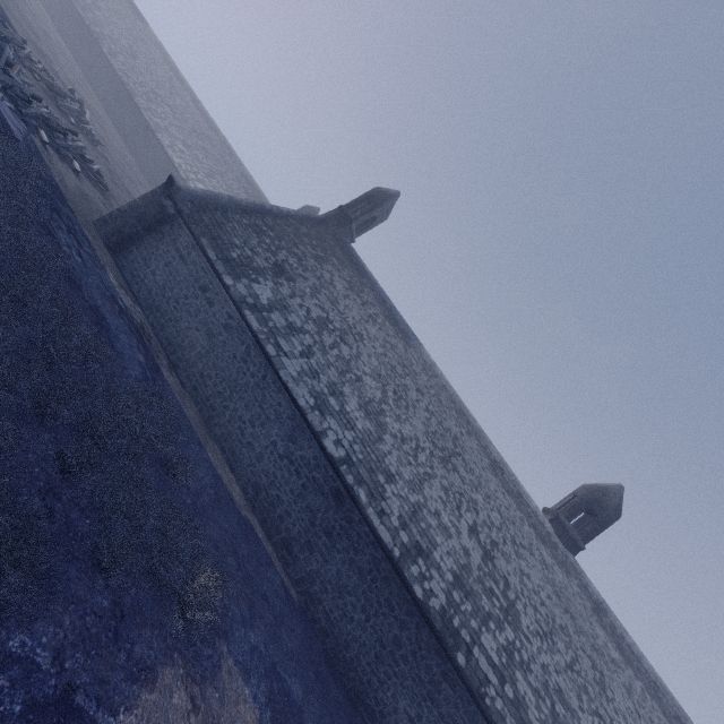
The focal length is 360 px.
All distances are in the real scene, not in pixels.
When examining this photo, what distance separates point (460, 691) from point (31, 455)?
11.6m

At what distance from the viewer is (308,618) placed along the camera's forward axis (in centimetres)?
1020

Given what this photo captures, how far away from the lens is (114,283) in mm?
11539

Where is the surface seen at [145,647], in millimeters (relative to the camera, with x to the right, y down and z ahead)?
(-2948, 3887, 4926)

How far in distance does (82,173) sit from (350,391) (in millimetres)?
14728

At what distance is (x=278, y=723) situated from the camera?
6.50 m

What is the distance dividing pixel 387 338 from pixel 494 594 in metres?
10.7

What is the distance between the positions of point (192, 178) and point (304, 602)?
118 ft

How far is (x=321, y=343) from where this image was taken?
13859 millimetres

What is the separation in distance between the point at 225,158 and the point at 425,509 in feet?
136

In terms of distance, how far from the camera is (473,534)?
1316cm

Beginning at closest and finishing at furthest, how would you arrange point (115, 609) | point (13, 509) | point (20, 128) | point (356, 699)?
point (13, 509) → point (115, 609) → point (356, 699) → point (20, 128)

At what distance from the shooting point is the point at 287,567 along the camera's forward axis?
10.6m

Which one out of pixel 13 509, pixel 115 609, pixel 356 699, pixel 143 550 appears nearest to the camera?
pixel 13 509

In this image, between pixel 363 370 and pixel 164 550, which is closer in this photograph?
pixel 164 550

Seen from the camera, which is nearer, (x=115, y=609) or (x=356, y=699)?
(x=115, y=609)

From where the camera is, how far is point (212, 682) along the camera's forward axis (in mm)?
5641

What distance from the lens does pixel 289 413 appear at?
11.6 metres

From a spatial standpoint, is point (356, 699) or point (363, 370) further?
point (363, 370)

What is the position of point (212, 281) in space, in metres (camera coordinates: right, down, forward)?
(-5.27, -2.84, 12.72)

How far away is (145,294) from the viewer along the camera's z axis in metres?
12.6

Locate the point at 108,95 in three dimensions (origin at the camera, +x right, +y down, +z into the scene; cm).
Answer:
(-2447, -2567, 3488)

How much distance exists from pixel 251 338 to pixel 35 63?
20.4 metres
